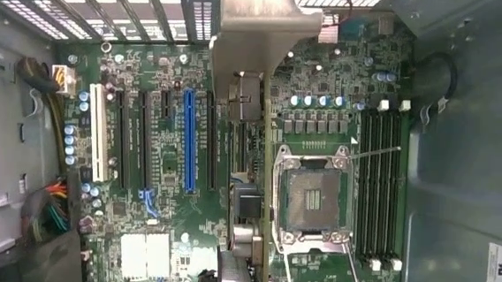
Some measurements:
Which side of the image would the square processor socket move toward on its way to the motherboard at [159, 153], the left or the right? left
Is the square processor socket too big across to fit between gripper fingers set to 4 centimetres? yes
